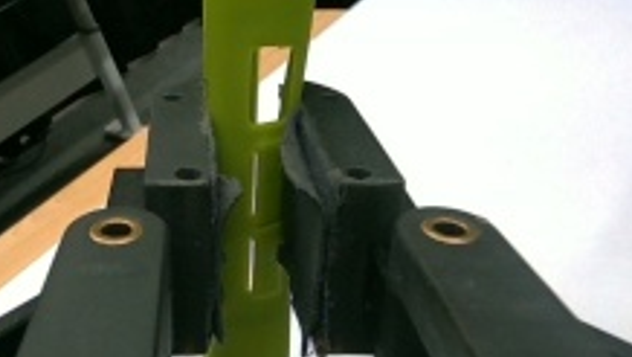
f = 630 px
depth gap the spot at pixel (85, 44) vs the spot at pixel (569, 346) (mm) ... 1688
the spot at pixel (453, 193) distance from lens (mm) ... 393
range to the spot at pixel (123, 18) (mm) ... 2323
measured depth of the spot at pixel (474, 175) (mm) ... 404
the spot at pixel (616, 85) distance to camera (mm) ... 451
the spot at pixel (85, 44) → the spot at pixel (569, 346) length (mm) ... 1872
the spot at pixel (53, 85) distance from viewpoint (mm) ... 1762
